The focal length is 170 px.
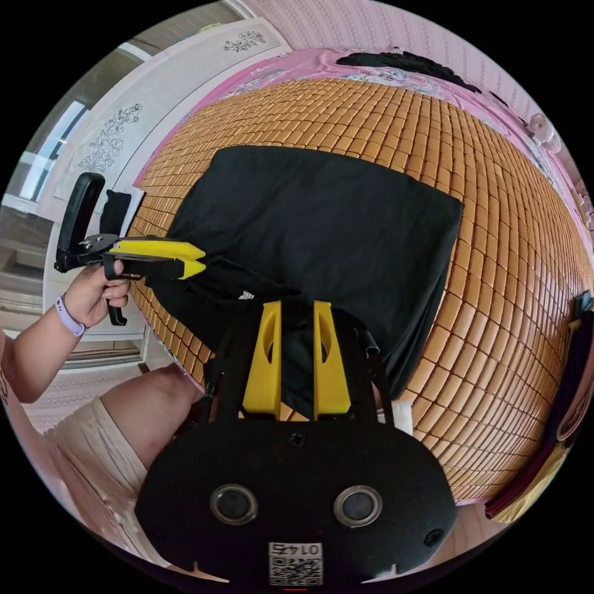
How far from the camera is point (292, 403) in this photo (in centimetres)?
19.5

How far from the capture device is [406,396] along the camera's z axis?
0.163 metres

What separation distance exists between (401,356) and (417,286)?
0.264 ft

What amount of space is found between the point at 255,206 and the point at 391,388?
12.03 inches

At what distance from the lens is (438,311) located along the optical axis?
0.162m

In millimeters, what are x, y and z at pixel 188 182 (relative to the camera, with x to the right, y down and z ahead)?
(-275, -311, 331)

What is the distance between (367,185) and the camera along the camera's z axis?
194 millimetres

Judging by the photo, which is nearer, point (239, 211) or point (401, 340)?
point (401, 340)

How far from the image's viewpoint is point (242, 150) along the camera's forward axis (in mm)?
263

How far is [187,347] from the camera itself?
27.1cm

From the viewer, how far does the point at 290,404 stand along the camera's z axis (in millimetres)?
196

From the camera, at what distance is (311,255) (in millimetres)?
207

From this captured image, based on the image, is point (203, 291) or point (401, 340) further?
point (203, 291)

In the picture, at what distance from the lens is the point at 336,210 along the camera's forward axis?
8.01 inches

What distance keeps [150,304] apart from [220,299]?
0.814ft

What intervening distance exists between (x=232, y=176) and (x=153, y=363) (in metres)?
1.638

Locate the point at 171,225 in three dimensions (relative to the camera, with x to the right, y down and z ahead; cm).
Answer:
(-28.2, -17.7, 31.1)

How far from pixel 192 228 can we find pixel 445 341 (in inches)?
17.10

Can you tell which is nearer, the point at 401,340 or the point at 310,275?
the point at 401,340

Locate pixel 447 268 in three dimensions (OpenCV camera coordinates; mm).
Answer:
(181, -42, 158)

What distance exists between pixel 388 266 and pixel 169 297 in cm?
36.4
